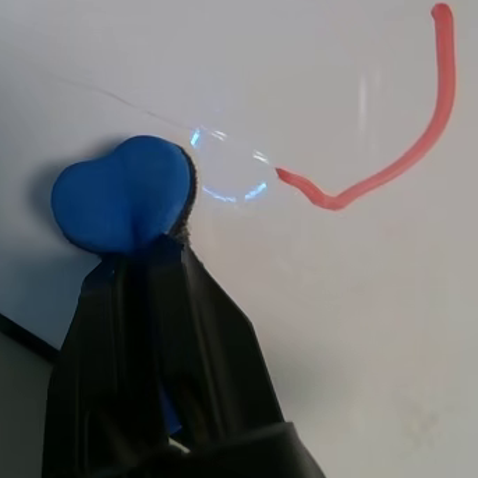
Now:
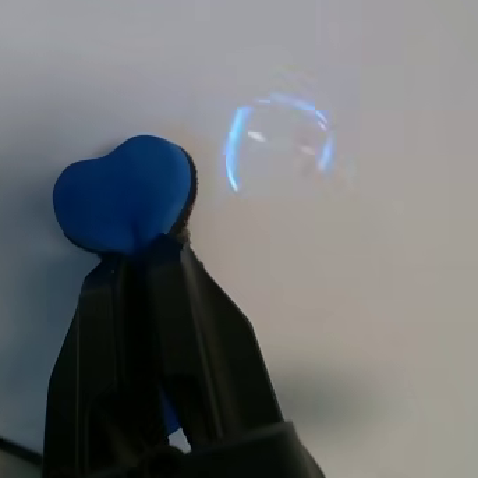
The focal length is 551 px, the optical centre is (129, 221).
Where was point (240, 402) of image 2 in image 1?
on the gripper
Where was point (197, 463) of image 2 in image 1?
on the gripper
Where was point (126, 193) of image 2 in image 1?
moved
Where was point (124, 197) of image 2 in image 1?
moved
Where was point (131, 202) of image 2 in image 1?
moved
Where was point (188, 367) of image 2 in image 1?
on the gripper
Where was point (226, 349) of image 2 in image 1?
on the gripper
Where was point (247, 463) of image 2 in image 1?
on the gripper
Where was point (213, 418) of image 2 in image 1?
on the gripper
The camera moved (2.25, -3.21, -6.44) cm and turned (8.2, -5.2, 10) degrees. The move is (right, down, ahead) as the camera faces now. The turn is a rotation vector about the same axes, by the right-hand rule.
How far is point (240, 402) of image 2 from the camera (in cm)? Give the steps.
In image 1: it moves with the camera, so can't triangulate
Depth ~ 7.8 cm
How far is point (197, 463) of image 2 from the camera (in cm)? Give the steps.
In image 1: it moves with the camera, so can't triangulate
Depth ~ 6.6 cm
